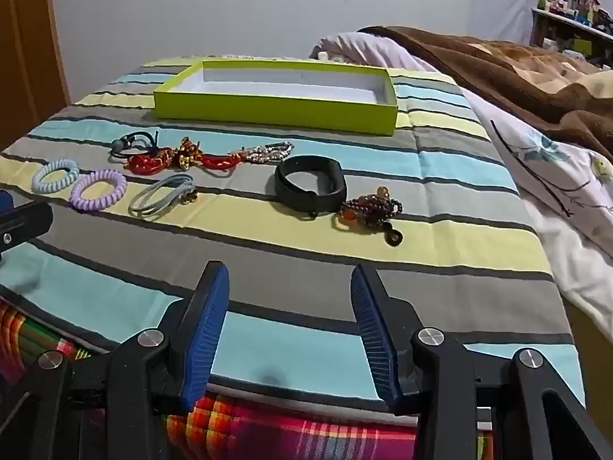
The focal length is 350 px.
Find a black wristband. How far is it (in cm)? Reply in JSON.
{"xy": [297, 198], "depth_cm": 24.9}
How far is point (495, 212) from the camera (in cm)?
24.4
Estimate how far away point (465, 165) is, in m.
0.301
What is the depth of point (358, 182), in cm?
28.5
